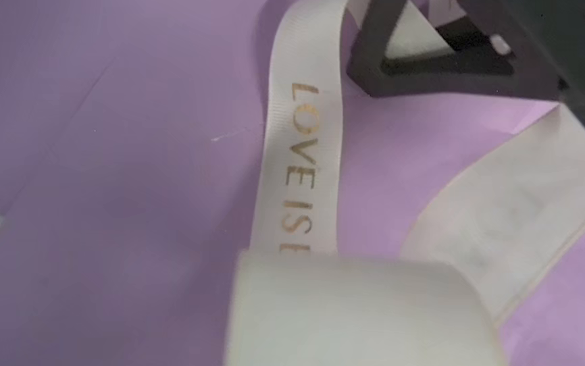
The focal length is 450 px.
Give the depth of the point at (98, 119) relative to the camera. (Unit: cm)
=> 17.4 cm.
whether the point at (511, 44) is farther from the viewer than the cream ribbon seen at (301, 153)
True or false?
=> False.
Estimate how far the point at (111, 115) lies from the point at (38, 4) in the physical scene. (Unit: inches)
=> 1.6 in.
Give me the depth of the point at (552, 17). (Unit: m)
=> 0.072 m.
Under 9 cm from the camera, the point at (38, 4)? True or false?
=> False.
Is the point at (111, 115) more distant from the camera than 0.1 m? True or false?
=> True.
